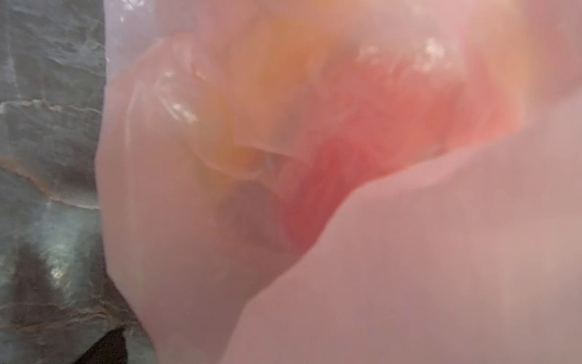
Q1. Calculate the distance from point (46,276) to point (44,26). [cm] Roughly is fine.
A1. 8 cm

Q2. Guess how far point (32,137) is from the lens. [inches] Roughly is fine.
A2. 4 in

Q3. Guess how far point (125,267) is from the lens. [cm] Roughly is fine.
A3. 11 cm

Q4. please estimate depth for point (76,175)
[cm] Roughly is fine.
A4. 10 cm

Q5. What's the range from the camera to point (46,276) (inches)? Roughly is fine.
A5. 4 in

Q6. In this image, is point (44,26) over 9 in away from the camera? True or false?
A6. false

